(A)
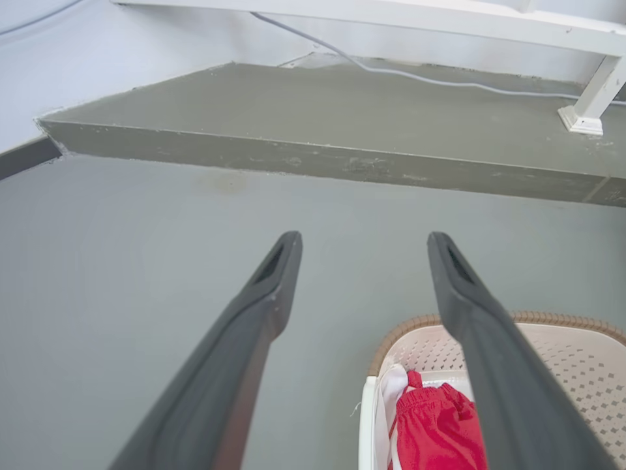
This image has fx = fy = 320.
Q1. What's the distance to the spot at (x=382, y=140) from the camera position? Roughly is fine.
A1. about 22in

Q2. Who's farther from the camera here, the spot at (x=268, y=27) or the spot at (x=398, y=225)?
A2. the spot at (x=268, y=27)

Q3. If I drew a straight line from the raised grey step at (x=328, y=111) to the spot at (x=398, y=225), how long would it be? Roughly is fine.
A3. about 10in

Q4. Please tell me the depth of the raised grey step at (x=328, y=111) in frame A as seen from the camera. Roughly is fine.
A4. about 24in

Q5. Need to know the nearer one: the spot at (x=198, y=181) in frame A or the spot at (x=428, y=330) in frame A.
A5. the spot at (x=428, y=330) in frame A

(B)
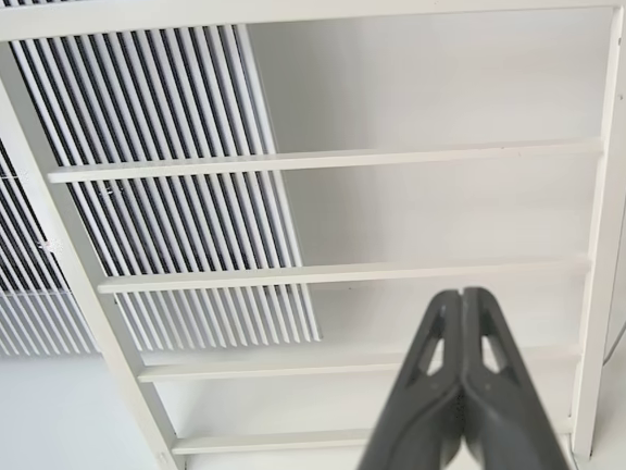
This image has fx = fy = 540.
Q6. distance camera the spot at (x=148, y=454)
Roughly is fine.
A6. about 49in

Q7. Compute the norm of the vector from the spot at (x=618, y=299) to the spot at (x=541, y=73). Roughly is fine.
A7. about 20in

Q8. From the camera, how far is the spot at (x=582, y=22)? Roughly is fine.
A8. about 33in

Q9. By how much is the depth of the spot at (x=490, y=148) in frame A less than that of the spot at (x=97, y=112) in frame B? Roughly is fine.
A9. 15in

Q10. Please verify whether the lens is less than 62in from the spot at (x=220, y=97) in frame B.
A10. yes

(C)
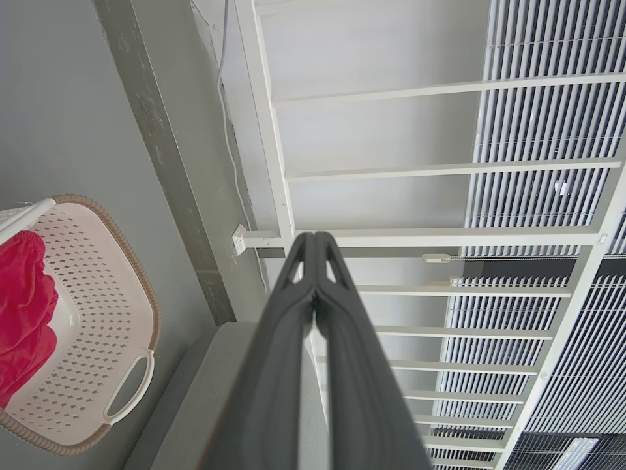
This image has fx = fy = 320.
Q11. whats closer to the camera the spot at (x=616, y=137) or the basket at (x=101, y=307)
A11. the basket at (x=101, y=307)

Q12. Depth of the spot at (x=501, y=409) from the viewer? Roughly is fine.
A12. about 50in

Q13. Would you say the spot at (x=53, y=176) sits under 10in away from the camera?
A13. no

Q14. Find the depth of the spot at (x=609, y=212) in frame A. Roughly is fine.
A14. about 21in

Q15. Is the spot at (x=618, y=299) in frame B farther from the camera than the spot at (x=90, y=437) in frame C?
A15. yes

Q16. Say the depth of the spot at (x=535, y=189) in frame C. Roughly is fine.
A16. about 32in

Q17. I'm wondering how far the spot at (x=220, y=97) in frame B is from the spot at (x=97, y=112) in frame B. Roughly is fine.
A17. about 8in

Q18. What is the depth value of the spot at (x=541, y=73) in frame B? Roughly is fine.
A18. about 35in

